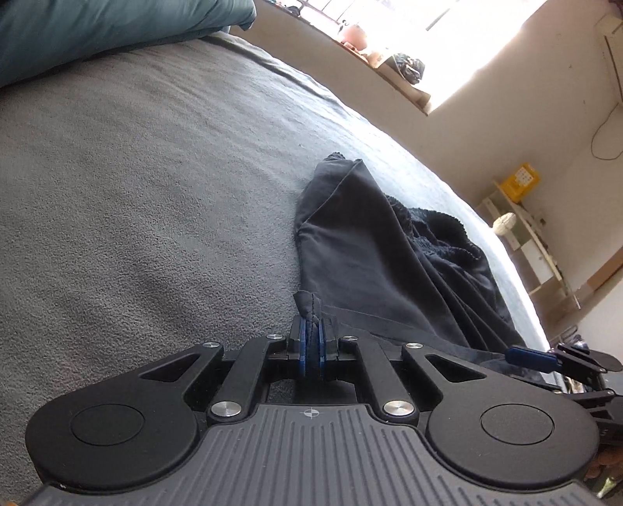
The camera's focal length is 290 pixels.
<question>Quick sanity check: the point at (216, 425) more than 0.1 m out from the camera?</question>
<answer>no</answer>
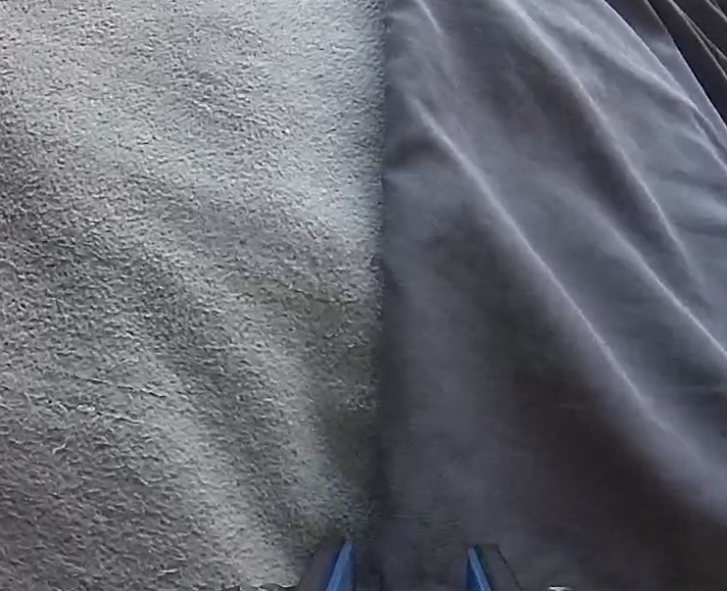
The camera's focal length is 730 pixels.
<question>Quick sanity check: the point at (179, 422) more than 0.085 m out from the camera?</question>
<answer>yes</answer>
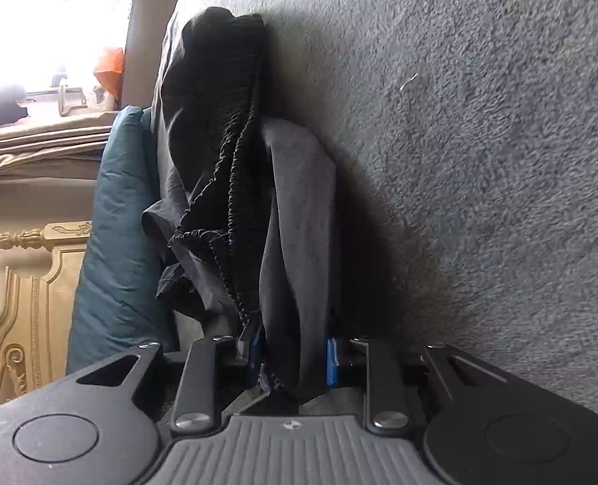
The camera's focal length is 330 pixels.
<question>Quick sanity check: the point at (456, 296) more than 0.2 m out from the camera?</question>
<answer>no</answer>
